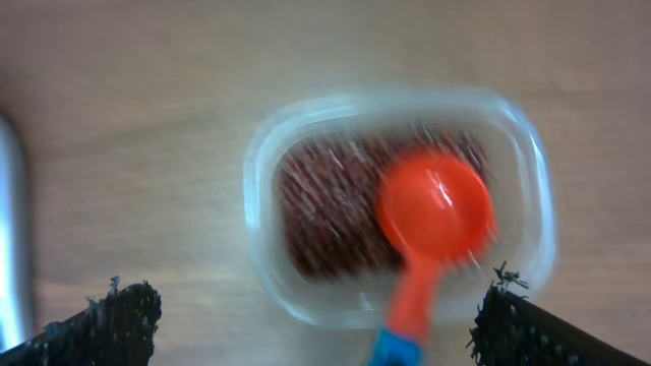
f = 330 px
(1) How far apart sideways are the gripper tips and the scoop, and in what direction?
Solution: right 6.1 cm
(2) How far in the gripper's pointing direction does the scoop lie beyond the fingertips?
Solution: 9.1 cm
